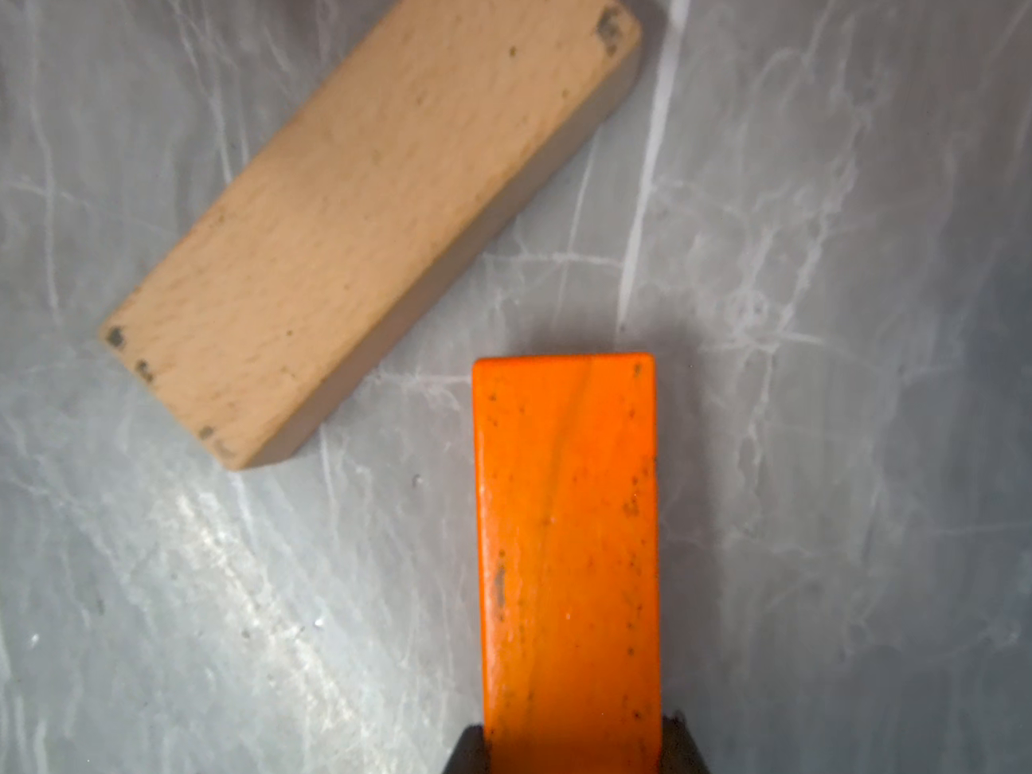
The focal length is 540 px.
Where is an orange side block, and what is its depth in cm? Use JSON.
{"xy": [560, 412], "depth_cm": 8.7}
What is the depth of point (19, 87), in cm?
9.6
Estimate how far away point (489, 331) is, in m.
0.098
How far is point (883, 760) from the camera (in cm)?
10.5
